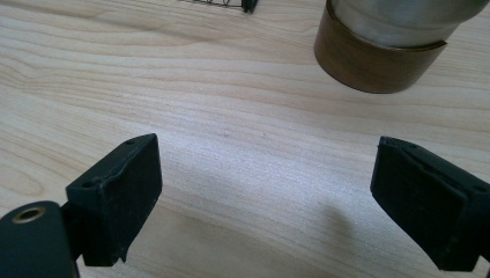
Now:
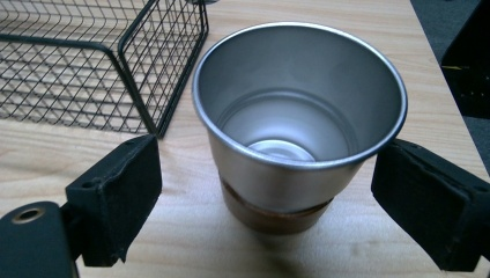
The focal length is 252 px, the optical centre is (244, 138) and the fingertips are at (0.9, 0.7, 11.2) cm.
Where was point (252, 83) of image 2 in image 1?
out of view
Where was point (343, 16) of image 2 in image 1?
out of view
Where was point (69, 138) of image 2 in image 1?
[161, 5]
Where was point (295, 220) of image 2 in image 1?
[399, 56]
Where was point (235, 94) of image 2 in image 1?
out of view
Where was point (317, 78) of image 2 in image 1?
out of view
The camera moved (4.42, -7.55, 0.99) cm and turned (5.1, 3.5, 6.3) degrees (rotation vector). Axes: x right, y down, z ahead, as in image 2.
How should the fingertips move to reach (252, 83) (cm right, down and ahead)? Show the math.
Match in image 1: out of view, so can't triangulate
Depth: about 13.3 cm
Right of the camera = (x - centre x) * depth / focal length = (252 - 244) * 13.3 / 252 = 0.4 cm
Down from the camera = (y - centre y) * depth / focal length = (83 - 138) * 13.3 / 252 = -2.9 cm
From the fingertips = (right, down, depth) - fingertips = (0.4, -2.9, 13.3) - (0.9, 0.7, 11.2) = (-0.5, -3.6, 2.1) cm
Between the fingers? no
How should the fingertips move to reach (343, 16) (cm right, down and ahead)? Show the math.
Match in image 1: out of view, so can't triangulate
Depth: about 27.8 cm
Right of the camera: about 11.0 cm
Down from the camera: about -13.6 cm
From the fingertips = (right, down, depth) - fingertips = (11.0, -13.6, 27.8) - (0.9, 0.7, 11.2) = (10.1, -14.3, 16.6) cm
Between the fingers? no
